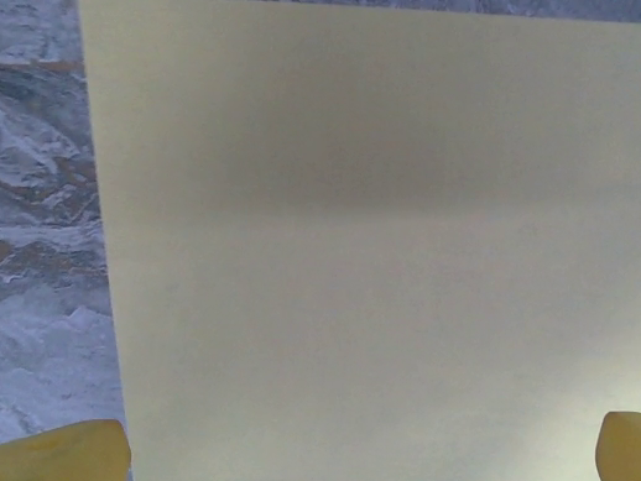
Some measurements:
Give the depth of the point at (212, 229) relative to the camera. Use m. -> Around 0.136 m.
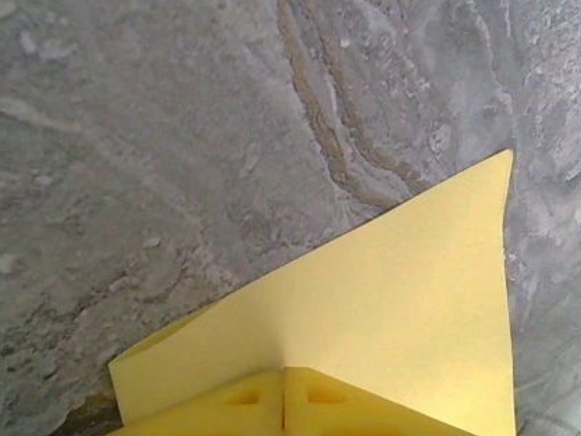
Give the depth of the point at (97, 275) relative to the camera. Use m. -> Around 0.064 m.
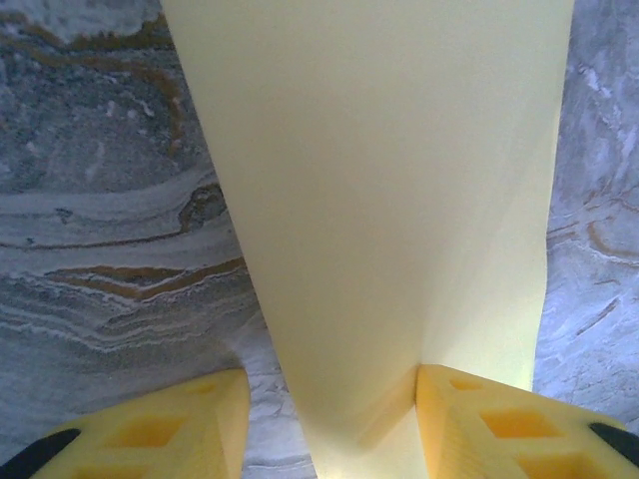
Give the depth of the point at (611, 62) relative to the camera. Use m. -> Around 0.104 m.
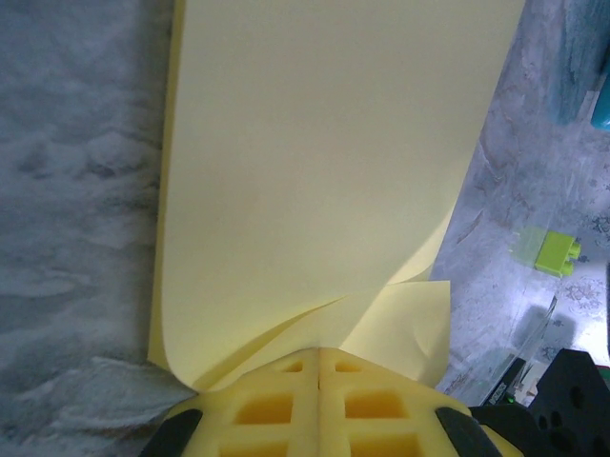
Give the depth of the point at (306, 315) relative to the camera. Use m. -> Around 0.085 m.
